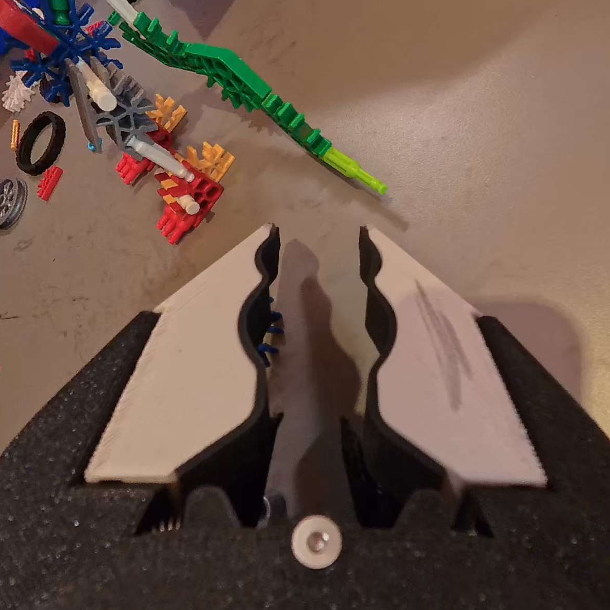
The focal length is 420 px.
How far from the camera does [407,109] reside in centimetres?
15.4

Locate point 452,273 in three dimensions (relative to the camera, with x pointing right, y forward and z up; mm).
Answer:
(49, 136, 11)

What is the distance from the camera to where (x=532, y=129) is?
130 mm

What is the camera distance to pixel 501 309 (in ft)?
0.41

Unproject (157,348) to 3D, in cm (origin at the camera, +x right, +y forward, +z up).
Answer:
(-3.0, 8.7, -0.8)

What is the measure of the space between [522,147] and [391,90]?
57mm

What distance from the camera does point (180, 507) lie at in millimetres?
68

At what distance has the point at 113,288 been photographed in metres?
0.22

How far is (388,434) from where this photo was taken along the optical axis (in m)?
0.07

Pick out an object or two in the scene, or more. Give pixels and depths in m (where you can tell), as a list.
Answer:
- black tyre (40, 143): 0.293 m
- bare tan table (577, 100): 0.124 m
- small blue spiky connector (274, 317)
- grey wheel (7, 203): 0.290 m

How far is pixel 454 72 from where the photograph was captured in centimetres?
14.6

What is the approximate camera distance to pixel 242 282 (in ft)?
0.34

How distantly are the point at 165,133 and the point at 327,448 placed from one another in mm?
176

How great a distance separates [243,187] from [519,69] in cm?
11.8
